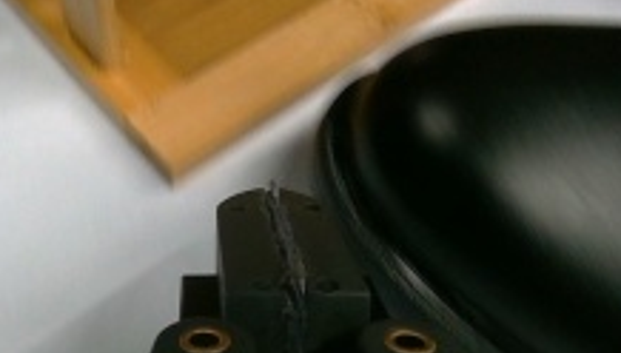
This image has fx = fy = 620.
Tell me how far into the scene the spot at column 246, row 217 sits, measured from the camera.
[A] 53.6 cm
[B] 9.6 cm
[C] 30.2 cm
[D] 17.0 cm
[B] 9.6 cm
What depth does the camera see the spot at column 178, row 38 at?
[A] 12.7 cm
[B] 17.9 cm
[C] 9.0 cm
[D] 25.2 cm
[B] 17.9 cm
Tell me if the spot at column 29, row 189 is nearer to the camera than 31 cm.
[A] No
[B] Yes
[B] Yes
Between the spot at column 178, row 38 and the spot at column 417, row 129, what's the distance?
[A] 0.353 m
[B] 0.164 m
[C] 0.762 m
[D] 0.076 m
[D] 0.076 m
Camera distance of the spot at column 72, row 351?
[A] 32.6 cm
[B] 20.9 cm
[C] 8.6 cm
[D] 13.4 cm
[D] 13.4 cm
